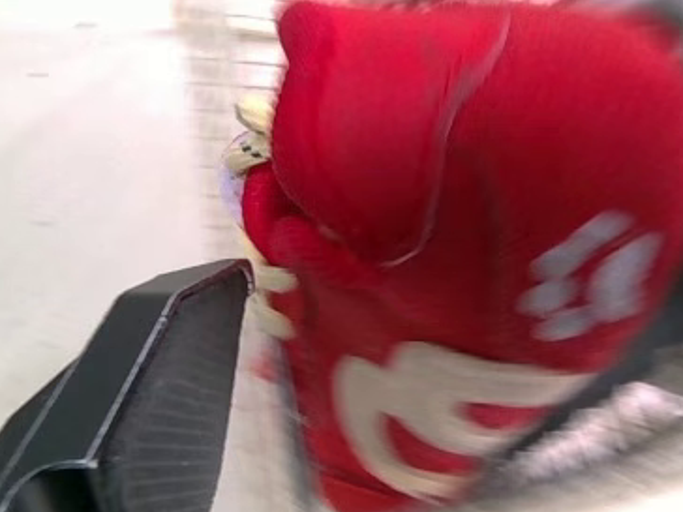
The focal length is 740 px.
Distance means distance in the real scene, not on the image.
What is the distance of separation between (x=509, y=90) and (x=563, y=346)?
33 millimetres

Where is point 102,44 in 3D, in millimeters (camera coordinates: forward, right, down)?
(274, -84, -76)

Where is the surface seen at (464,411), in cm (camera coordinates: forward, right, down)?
(10.0, 1.7, 2.2)

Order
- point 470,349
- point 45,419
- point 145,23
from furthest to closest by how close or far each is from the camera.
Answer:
point 145,23 > point 470,349 > point 45,419

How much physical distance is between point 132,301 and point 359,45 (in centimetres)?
3.6

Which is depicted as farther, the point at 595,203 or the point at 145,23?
the point at 145,23

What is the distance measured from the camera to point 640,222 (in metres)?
0.071

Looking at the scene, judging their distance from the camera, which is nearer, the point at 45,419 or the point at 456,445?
the point at 45,419

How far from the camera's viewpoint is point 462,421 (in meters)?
0.102

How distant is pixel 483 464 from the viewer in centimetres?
11.1

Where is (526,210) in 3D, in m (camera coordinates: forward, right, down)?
(0.075, 0.019, -0.005)

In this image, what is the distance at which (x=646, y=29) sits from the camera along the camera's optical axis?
0.236ft

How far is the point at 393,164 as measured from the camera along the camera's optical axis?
0.078 m

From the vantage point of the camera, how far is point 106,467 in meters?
0.063

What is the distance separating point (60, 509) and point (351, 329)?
0.048 m

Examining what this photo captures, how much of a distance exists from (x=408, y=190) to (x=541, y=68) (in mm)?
19

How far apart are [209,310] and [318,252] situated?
1.5 cm

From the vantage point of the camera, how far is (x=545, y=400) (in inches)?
3.71

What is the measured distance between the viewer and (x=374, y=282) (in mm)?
91

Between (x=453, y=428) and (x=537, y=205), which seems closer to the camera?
(x=537, y=205)

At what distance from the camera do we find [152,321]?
0.077 metres

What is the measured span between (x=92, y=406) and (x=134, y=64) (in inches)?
8.91

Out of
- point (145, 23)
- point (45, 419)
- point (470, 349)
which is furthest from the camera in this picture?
point (145, 23)
